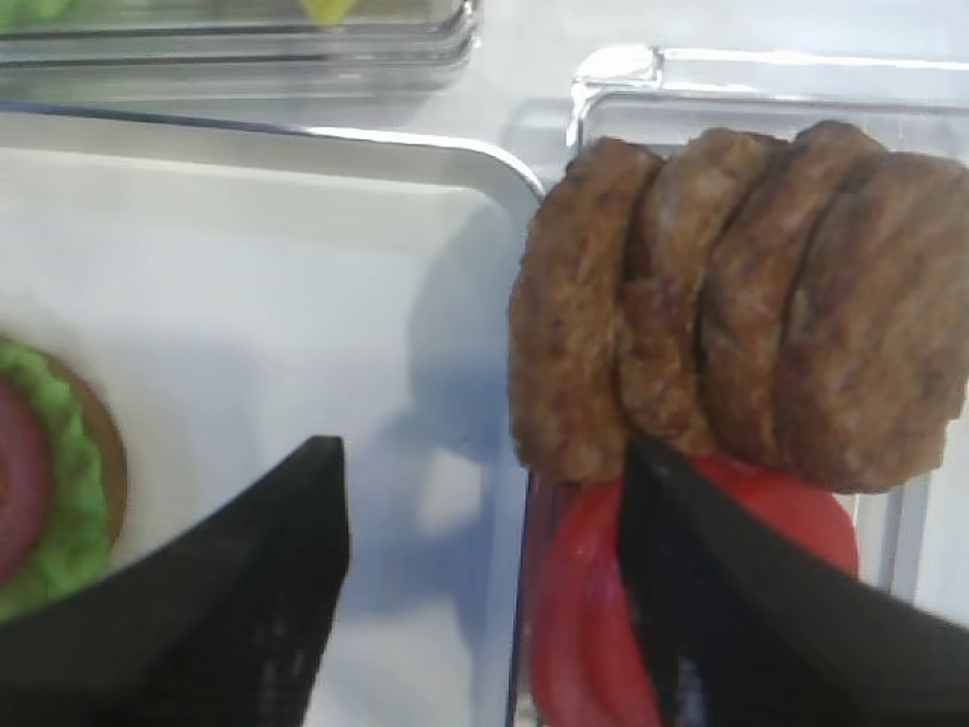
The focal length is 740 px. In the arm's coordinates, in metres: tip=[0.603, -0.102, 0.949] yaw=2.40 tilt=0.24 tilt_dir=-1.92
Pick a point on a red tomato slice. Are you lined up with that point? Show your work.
Red tomato slice: at (24, 447)
Where the gripper would land: (501, 426)
Error right in the image ≈ -0.138 m
Error up in the image ≈ -0.021 m
Image right, in the arm's axes = (cos(yaw), sin(yaw)) = (cos(2.40), sin(2.40)) = (-0.737, 0.675)
Image up, in the arm's axes = (-sin(yaw), cos(yaw)) = (-0.675, -0.737)
Move = error right × image right + error up × image up = -0.138 × (-0.737, 0.675) + (-0.021) × (-0.675, -0.737) = (0.116, -0.078) m
Goal = tip + move = (0.603, -0.102) + (0.116, -0.078) = (0.719, -0.180) m
Distance to move = √(0.116² + (-0.078)²) = 0.140 m
Lined up (within 0.02 m)? 0.140 ≥ 0.02, so no
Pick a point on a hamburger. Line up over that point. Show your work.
Hamburger: at (62, 450)
Where the gripper would land: (501, 426)
Error right in the image ≈ -0.131 m
Error up in the image ≈ -0.023 m
Image right, in the arm's axes = (cos(yaw), sin(yaw)) = (cos(2.40), sin(2.40)) = (-0.737, 0.675)
Image up, in the arm's axes = (-sin(yaw), cos(yaw)) = (-0.675, -0.737)
Move = error right × image right + error up × image up = -0.131 × (-0.737, 0.675) + (-0.023) × (-0.675, -0.737) = (0.112, -0.071) m
Goal = tip + move = (0.603, -0.102) + (0.112, -0.071) = (0.715, -0.173) m
Distance to move = √(0.112² + (-0.071)²) = 0.133 m
Already lined up (within 0.02 m)? 0.133 ≥ 0.02, so no
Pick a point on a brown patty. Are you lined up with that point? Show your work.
Brown patty: at (872, 362)
Where the gripper would land: (501, 426)
Error right in the image ≈ 0.084 m
Error up in the image ≈ 0.013 m
Image right, in the arm's axes = (cos(yaw), sin(yaw)) = (cos(2.40), sin(2.40)) = (-0.737, 0.675)
Image up, in the arm's axes = (-sin(yaw), cos(yaw)) = (-0.675, -0.737)
Move = error right × image right + error up × image up = 0.084 × (-0.737, 0.675) + 0.013 × (-0.675, -0.737) = (-0.071, 0.047) m
Goal = tip + move = (0.603, -0.102) + (-0.071, 0.047) = (0.532, -0.055) m
Distance to move = √((-0.071)² + 0.047²) = 0.085 m
Lined up (within 0.02 m)? 0.085 ≥ 0.02, so no
